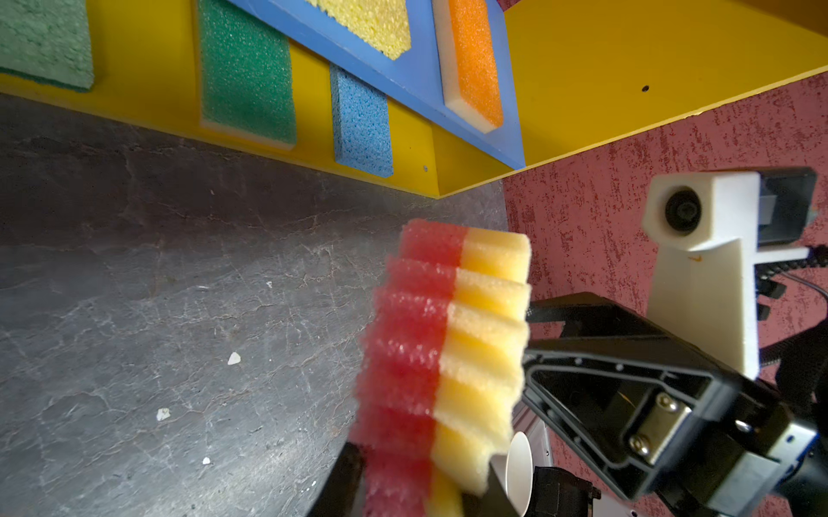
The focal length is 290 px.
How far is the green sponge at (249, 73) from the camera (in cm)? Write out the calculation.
Real size ≈ 7.1 cm
Opposite edges: (200, 76), (291, 72)
Apparent size = √((291 - 200)² + (76 - 72)²) = 91 px
Distance from the camera = focal length · real size / apparent size = 290 · 7.1 / 91 = 22.6 cm
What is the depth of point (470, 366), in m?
0.07
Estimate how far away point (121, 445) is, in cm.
17.3
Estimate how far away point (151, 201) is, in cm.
19.8
